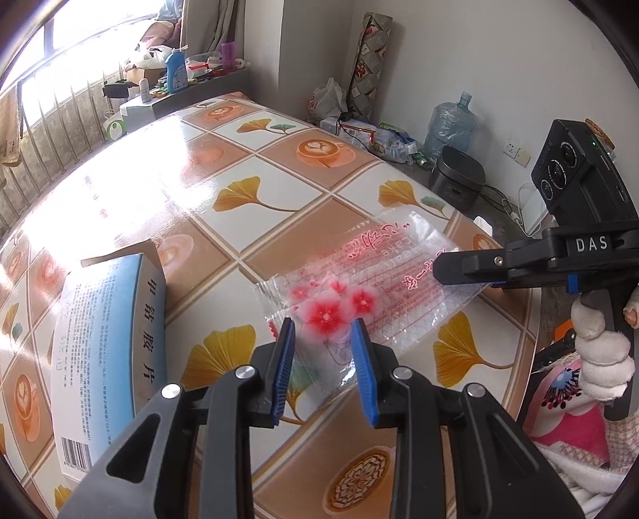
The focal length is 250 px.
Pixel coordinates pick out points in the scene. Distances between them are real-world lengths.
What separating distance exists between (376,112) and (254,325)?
1.694 meters

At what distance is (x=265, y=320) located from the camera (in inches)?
5.27

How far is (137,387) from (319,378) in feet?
0.298

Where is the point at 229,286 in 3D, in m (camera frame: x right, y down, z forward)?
(-0.056, 0.011, 0.144)

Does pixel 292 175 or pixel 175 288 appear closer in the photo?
pixel 175 288

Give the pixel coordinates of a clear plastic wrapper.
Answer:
(383, 280)

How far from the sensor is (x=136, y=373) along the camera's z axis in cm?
8.1

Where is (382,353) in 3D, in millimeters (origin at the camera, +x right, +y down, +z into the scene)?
(26, 35, 96)

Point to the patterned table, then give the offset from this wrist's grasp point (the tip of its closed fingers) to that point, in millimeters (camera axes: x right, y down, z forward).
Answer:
[280, 180], offset (-35, -114, 77)

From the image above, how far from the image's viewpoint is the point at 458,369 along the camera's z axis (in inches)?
4.87

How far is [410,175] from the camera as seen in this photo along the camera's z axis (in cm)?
112.0

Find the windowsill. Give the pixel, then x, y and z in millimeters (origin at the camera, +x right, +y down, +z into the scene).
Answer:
[206,95], at (-487, -745, 780)

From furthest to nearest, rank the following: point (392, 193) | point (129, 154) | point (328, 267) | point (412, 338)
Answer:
1. point (129, 154)
2. point (392, 193)
3. point (328, 267)
4. point (412, 338)

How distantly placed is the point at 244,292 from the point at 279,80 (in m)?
1.288

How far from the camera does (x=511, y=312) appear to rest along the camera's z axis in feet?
0.491

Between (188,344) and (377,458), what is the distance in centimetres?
11.9

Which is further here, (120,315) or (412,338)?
(412,338)

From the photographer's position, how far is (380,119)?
139.2 cm

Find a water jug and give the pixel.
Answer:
(451,120)

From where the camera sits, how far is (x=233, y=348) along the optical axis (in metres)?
0.123

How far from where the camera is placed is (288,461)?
9.1cm

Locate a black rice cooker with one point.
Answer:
(457, 182)
